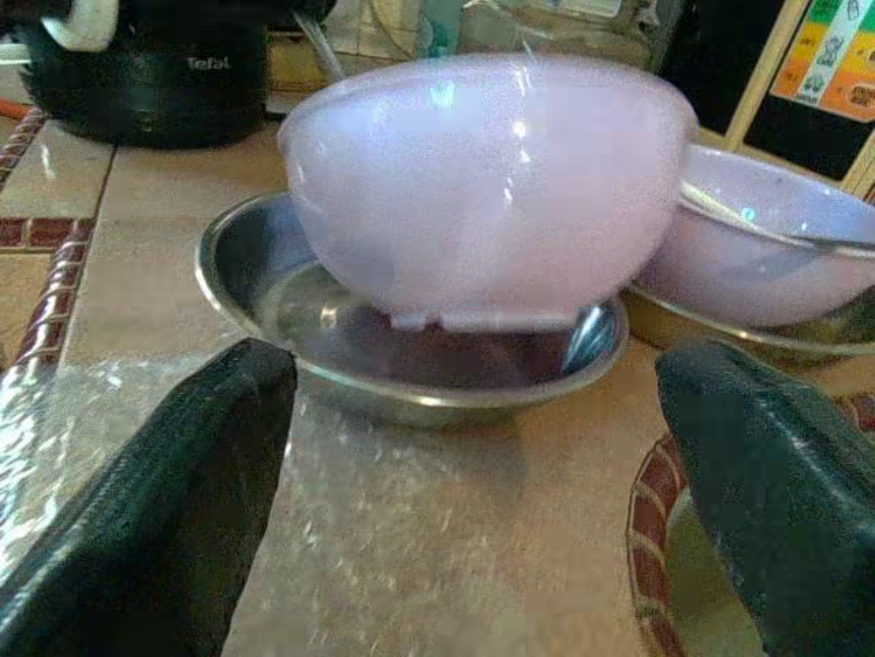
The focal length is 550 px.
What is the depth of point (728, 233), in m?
0.226
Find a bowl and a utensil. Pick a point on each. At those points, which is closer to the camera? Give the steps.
Bowl: pixel (479, 192), depth: about 14.6 cm
Utensil: pixel (295, 290), depth: about 23.0 cm
Comparison: 14.6 < 23.0
Answer: bowl
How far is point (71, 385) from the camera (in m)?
0.179
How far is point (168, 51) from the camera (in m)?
0.326
